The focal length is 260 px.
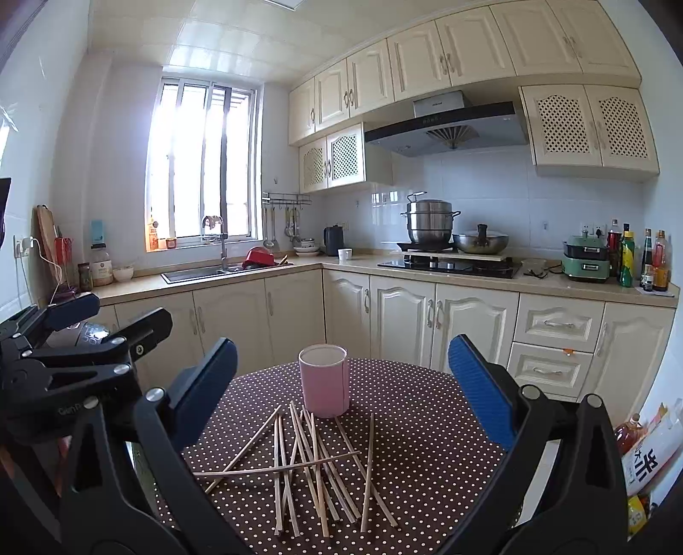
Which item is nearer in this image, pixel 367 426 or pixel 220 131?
pixel 367 426

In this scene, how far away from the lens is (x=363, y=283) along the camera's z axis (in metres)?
1.518

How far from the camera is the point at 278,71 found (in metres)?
1.700

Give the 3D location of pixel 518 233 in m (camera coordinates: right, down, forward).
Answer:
(1.056, -0.185, 1.316)

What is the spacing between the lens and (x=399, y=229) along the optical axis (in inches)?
77.53

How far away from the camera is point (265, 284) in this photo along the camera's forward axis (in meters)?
1.456

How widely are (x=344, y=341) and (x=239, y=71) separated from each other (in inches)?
89.08

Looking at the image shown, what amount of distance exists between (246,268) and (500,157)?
1.783 meters

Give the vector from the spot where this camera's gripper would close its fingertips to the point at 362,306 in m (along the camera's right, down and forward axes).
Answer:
(0.117, 0.212, 1.414)

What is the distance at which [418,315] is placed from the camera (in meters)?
1.270

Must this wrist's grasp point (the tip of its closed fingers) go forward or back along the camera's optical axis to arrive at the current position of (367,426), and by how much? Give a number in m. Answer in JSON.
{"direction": "forward", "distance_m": 0.239}

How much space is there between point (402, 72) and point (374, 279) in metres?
1.263

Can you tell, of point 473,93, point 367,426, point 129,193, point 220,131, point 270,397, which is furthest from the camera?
point 220,131

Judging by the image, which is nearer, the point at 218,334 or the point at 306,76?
the point at 218,334

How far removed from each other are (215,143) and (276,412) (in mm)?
2045

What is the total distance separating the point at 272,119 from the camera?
1.983m

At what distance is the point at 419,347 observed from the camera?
128.8cm

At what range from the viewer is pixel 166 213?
5.118 ft

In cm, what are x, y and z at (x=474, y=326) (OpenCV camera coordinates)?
(59.4, 28.1, 105.4)

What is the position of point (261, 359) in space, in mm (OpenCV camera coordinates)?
(-488, 575, 1462)

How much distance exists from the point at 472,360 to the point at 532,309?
1.059 metres

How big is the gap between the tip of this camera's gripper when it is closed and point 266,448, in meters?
0.322

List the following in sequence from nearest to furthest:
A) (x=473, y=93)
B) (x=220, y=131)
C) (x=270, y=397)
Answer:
(x=270, y=397) → (x=473, y=93) → (x=220, y=131)

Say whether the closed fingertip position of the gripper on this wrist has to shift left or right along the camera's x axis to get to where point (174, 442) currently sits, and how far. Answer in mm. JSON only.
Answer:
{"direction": "left", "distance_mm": 52}

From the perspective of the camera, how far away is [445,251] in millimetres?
1318

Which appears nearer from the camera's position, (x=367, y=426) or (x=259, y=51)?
(x=367, y=426)

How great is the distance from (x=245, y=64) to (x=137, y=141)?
3.325 feet
